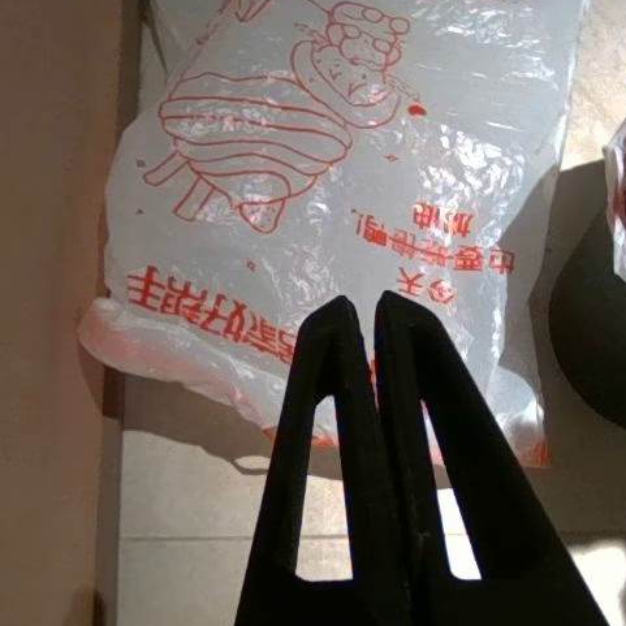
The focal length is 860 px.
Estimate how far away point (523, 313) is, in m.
0.735
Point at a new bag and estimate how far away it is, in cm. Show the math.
Location: (319, 181)
Edge pixels: (110, 175), (543, 225)
Size in pixels = √((543 − 110)² + (225 − 175)²) = 436 px
True size ≈ 36.8 cm
Depth = focal length × true size ÷ size in pixels = 860 × 36.8 ÷ 436 = 72.6 cm
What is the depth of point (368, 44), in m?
0.763
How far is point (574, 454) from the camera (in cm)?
75.0
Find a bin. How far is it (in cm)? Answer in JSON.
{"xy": [616, 365], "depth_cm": 68.6}
